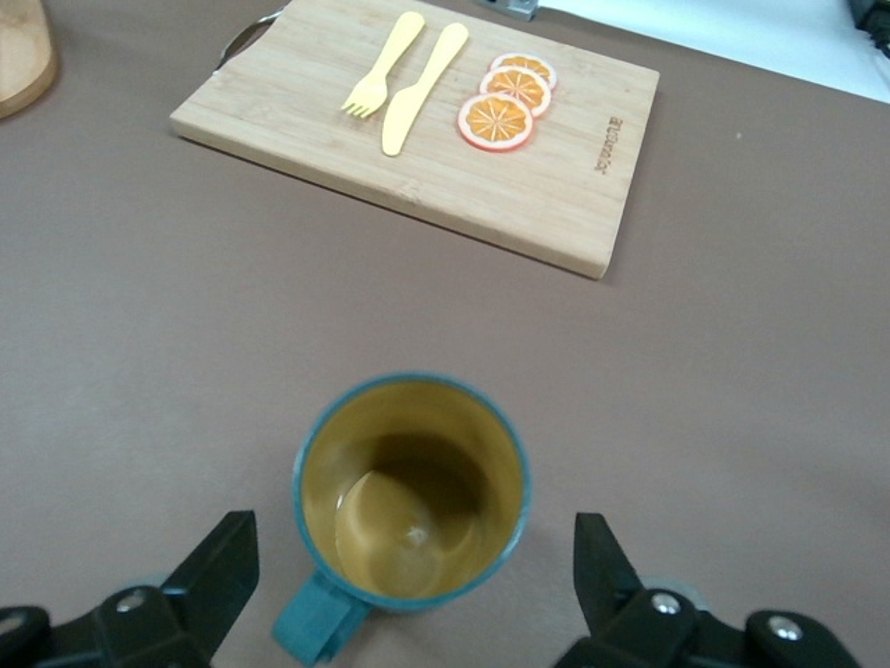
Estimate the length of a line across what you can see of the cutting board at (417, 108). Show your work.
True size ≈ 32.4 cm
Endpoints: (243, 52), (632, 177)
Size in pixels = sqrt((632 - 243)^2 + (177 - 52)^2) = 409 px
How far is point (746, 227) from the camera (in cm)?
40.3
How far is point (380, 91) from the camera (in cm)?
41.2
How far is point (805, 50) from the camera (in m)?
0.55
